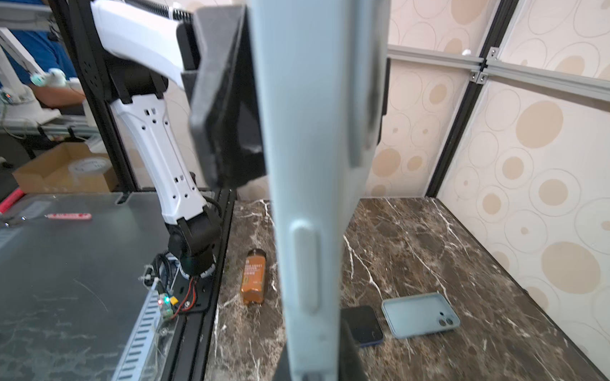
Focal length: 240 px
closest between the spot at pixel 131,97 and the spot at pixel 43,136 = The spot at pixel 131,97
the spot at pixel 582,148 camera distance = 47.5 cm
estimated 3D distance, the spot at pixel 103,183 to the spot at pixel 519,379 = 106.0 cm
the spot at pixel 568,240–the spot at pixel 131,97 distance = 86.5 cm
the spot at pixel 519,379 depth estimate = 39.6 cm
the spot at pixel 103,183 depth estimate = 72.1 cm
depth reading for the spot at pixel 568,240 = 49.5 cm
